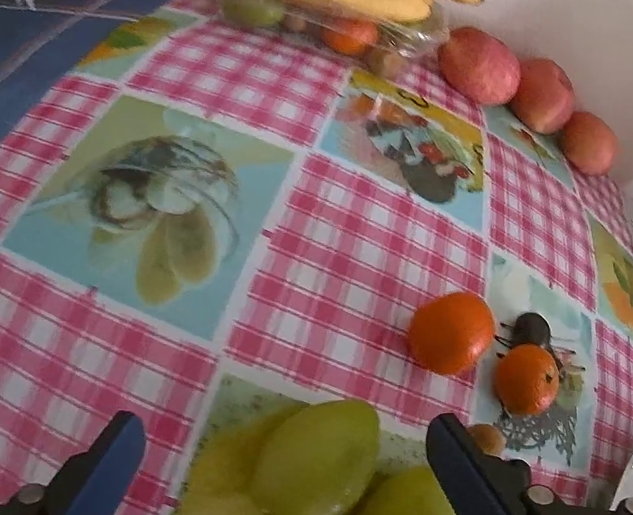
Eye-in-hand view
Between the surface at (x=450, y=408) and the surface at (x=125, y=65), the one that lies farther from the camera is the surface at (x=125, y=65).
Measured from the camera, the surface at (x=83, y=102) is 18.5cm away.
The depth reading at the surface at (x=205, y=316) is 15.1cm.
